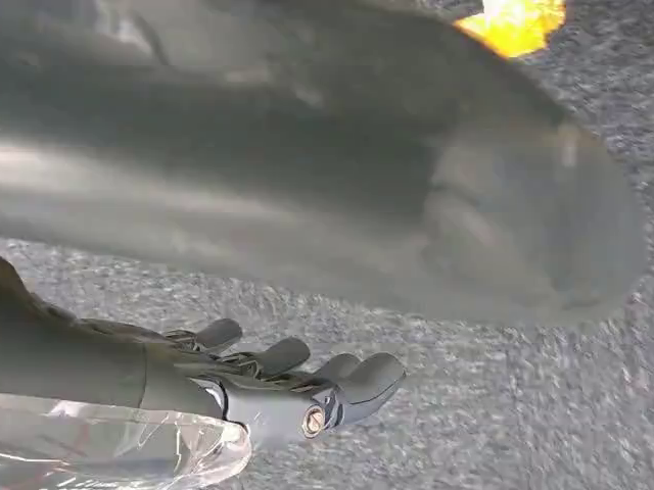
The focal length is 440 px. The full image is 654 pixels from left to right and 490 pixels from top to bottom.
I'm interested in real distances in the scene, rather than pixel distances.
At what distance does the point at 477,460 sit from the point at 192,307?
22.71 inches

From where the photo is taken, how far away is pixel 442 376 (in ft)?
2.425

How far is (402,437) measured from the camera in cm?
77.9

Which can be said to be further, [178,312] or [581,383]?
[178,312]

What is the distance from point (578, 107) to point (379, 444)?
0.616m

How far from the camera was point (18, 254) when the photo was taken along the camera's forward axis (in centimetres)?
97.3

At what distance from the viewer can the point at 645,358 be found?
64.9cm

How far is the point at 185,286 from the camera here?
0.857 metres

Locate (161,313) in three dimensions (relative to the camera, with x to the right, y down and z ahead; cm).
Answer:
(-34.2, 14.3, 88.7)

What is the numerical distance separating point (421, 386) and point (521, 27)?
0.558m

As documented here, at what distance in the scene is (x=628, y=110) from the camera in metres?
0.593

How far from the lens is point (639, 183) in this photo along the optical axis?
60.7 cm

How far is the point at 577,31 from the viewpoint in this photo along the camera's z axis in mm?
594

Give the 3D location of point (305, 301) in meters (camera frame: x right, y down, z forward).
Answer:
(-0.041, 0.101, 0.789)

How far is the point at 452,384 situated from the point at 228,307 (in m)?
0.419

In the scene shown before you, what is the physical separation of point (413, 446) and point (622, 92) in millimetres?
617

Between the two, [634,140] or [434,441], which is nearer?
[634,140]

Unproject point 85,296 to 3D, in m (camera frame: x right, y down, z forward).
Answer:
(-0.537, 0.115, 0.936)

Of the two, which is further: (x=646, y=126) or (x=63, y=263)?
(x=63, y=263)

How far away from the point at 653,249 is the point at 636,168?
0.110 metres

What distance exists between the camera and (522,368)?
0.700 meters
